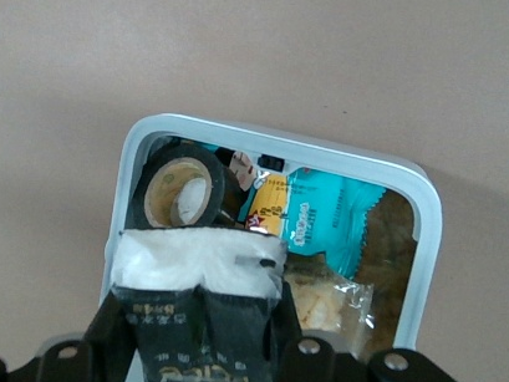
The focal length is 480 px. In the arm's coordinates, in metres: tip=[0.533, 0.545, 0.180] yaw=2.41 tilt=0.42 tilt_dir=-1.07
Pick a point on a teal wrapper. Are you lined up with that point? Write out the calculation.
Teal wrapper: pixel (322, 212)
Spot straight below the gripper: (199, 306)
Offset right in the image ≈ 0.027 m
Offset up in the image ≈ 0.023 m
Image right, in the arm's axes = (cos(yaw), sin(yaw)) = (cos(2.41), sin(2.41)) = (-0.744, 0.668)
Image up, in the arm's axes = (-sin(yaw), cos(yaw)) = (-0.668, -0.744)
Move = offset right × image right + offset up × image up = 0.027 × (-0.744, 0.668) + 0.023 × (-0.668, -0.744) = (-0.035, 0.001) m
New position = tip + move = (0.533, 0.545) + (-0.035, 0.001) = (0.498, 0.546) m
Distance to move = √((-0.035)² + 0.001²) = 0.035 m
Lined up (within 0.02 m)? 0.035 ≥ 0.02, so no
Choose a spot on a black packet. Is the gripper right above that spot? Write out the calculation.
Black packet: pixel (202, 329)
Spot straight below the gripper: (199, 306)
Offset right in the image ≈ 0.012 m
Offset up in the image ≈ 0.003 m
Image right, in the arm's axes = (cos(yaw), sin(yaw)) = (cos(2.41), sin(2.41)) = (-0.744, 0.668)
Image up, in the arm's axes = (-sin(yaw), cos(yaw)) = (-0.668, -0.744)
Move = offset right × image right + offset up × image up = 0.012 × (-0.744, 0.668) + 0.003 × (-0.668, -0.744) = (-0.011, 0.006) m
New position = tip + move = (0.533, 0.545) + (-0.011, 0.006) = (0.522, 0.551) m
Distance to move = √((-0.011)² + 0.006²) = 0.013 m
Lined up (within 0.02 m)? 0.013 < 0.02, so yes
